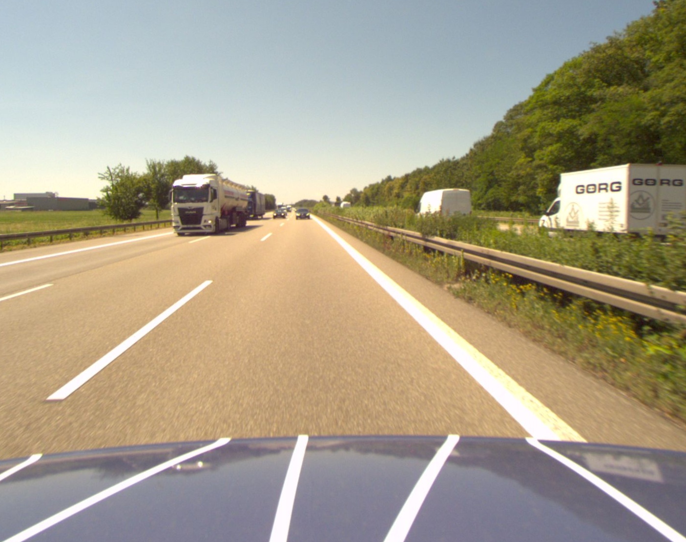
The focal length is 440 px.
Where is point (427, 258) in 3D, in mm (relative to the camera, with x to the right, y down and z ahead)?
(2159, -389, 12108)

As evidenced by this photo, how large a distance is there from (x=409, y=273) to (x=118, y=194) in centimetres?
4174

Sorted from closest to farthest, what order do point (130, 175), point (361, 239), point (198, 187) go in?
point (361, 239), point (198, 187), point (130, 175)

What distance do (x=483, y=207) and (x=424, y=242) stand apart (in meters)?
13.9

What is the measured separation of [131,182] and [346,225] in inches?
1149

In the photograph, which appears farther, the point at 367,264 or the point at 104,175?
the point at 104,175

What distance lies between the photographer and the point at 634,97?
126ft

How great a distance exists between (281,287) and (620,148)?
152 ft

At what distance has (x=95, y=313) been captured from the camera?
7179 mm

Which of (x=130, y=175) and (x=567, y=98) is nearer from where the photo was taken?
(x=130, y=175)

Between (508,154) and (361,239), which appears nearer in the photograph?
(361,239)

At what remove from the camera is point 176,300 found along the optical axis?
8.14 metres

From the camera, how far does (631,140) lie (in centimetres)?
4145

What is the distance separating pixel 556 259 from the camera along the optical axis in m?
6.43

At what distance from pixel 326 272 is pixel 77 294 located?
5.63 m

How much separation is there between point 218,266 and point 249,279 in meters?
2.58

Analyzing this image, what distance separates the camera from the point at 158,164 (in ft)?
182

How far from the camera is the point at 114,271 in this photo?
12202mm

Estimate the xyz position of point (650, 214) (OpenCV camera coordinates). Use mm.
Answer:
(10378, -2040, 16101)

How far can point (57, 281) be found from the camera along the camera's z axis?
10.4 m

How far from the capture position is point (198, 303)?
7777 mm

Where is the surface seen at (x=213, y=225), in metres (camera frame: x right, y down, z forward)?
(-7.95, -2.74, 26.11)

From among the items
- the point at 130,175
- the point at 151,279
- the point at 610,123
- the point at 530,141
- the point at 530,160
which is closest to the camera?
the point at 151,279
